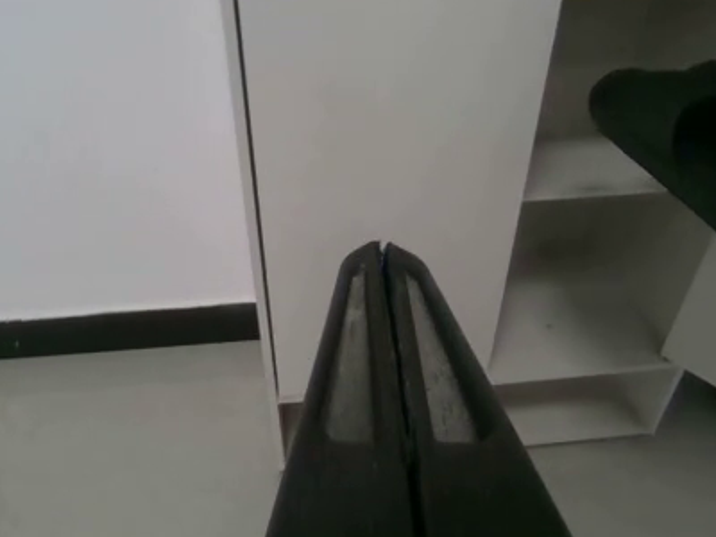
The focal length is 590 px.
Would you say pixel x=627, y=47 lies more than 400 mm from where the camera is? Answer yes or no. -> yes
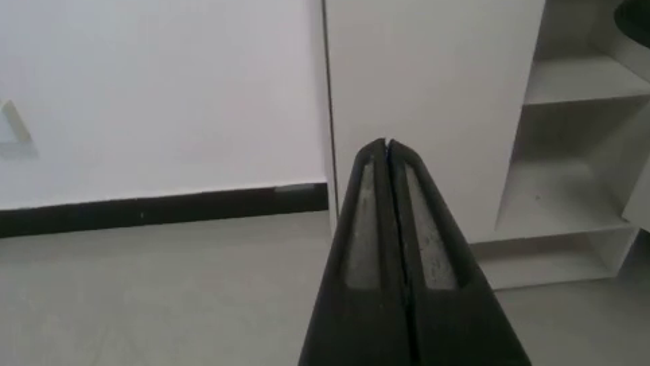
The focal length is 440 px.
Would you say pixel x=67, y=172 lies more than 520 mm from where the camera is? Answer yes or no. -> yes
